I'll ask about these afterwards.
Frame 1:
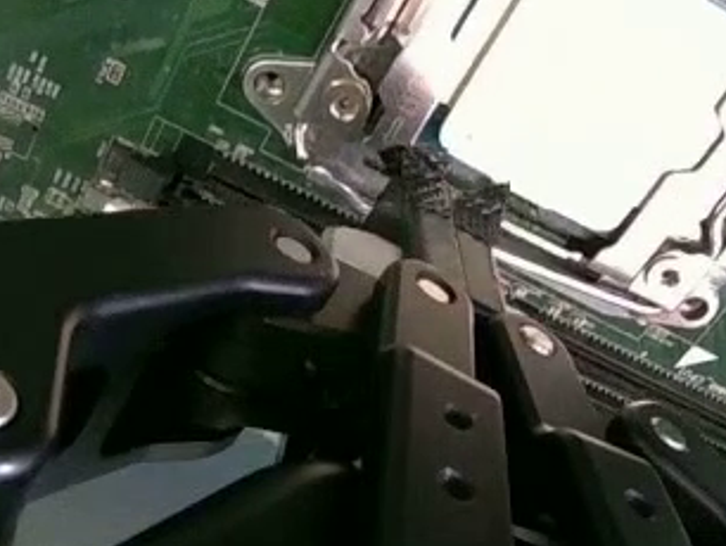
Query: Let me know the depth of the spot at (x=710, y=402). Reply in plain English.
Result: Its depth is about 19.9 cm.
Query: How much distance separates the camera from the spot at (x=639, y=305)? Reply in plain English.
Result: 18.4 cm or so.
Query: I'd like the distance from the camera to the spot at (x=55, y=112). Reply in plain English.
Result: The spot at (x=55, y=112) sits about 16.9 cm away.
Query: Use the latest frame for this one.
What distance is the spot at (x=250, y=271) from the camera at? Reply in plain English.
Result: Roughly 10.4 cm from the viewpoint.
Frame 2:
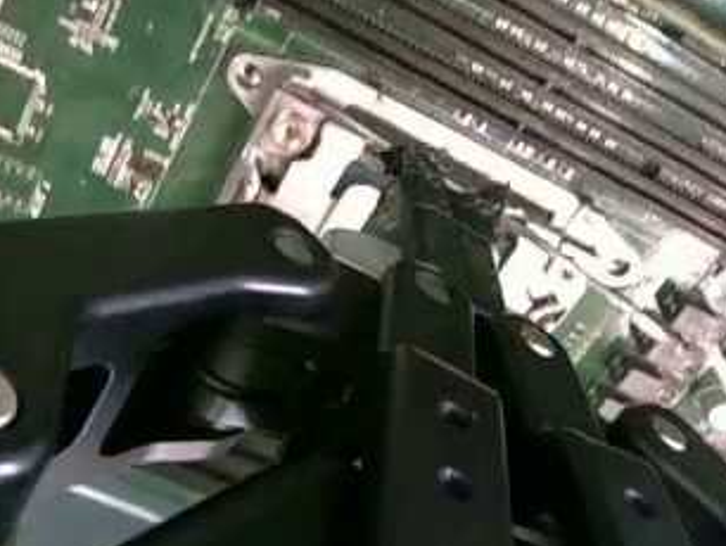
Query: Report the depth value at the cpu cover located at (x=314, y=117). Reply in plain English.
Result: The depth is 19.3 cm.
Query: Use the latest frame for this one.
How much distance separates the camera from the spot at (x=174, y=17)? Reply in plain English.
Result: Looks like 18.9 cm.
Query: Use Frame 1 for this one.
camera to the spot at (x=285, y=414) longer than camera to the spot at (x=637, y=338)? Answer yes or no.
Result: no
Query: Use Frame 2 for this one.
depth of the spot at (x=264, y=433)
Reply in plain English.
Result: 10.9 cm.
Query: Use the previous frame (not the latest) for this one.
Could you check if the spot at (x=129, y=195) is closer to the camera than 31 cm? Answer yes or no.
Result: yes
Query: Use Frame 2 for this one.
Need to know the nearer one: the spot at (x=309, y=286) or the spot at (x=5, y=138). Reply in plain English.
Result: Going with the spot at (x=309, y=286).
